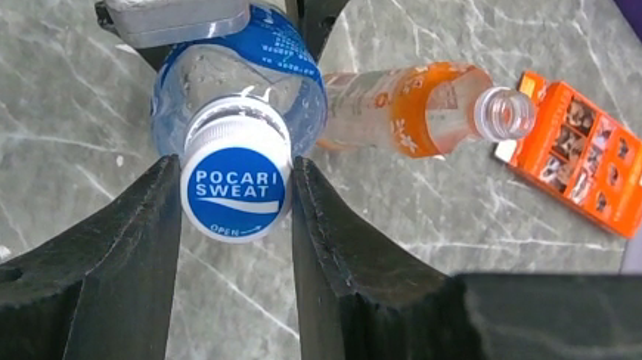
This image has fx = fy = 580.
Suppose the wrist-camera picture is spun 180 degrees. Of the blue-labelled bottle located at (239, 99) or the blue-and-white cap located at (236, 161), which ends up closer to the image's bottom?
the blue-labelled bottle
To help someone find the orange bottle located at (419, 111), should I tell them to look right of the blue-labelled bottle located at (239, 99) in the image?
yes
Pulled directly away from the camera, would the blue-and-white cap located at (236, 161) lead the way ahead of the orange bottle located at (419, 111)?
no
In image pixel coordinates, with x growing rightward, does the orange bottle located at (419, 111) have a larger x value than the blue-labelled bottle located at (239, 99)?
yes
